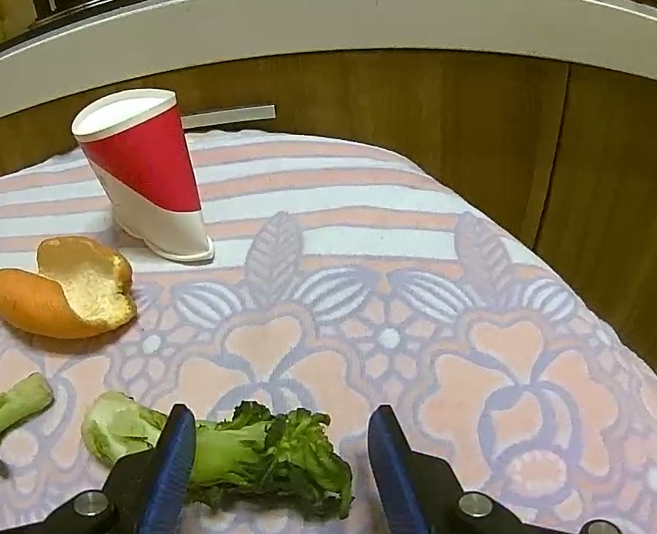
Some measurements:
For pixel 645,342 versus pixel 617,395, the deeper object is pixel 645,342.
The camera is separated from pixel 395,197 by 23.5 centimetres.
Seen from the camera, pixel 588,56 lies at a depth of 26.5 centimetres.
